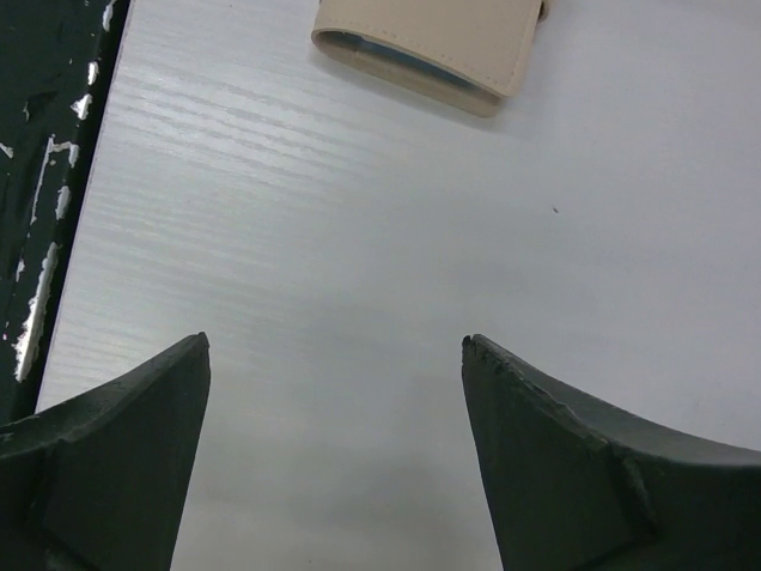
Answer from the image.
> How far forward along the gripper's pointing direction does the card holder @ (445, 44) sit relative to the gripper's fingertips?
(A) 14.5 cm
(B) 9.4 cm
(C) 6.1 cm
(B)
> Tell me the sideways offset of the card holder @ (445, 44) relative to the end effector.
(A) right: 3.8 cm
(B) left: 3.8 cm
(A)
